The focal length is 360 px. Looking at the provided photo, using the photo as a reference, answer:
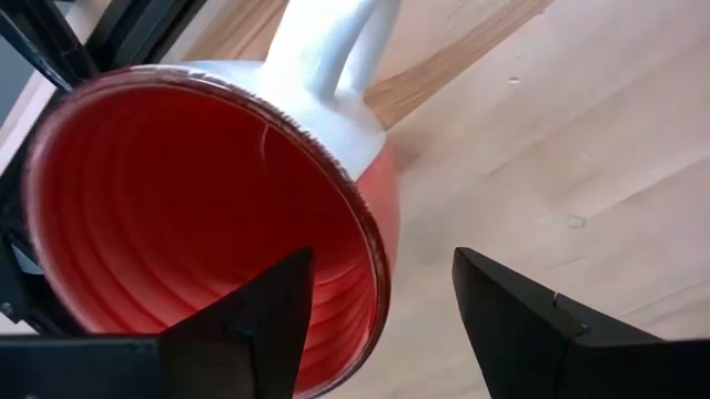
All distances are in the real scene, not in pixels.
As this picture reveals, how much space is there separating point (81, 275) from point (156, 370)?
0.290 feet

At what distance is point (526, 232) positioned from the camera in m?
0.173

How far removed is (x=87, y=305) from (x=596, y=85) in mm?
193

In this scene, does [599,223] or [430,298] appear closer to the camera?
[599,223]

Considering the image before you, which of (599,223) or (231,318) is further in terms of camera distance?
(599,223)

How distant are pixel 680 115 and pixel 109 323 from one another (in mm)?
216

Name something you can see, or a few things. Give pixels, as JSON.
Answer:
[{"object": "white handle", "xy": [327, 45]}]

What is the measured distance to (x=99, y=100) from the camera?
7.9cm

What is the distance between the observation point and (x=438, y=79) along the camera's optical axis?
0.155m

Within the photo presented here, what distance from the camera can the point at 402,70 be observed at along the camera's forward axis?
15.6 centimetres

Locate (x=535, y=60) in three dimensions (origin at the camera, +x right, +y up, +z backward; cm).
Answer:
(7.2, 5.8, -14.5)

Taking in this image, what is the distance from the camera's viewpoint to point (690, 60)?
0.134 metres

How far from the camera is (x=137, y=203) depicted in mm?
113

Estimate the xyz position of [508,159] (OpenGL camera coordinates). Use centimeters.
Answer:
(6.8, 2.0, -16.2)

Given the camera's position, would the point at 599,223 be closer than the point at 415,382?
Yes

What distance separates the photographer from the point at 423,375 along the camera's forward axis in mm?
220

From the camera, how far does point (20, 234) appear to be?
21.4 centimetres

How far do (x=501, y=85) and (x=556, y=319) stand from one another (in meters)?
0.115
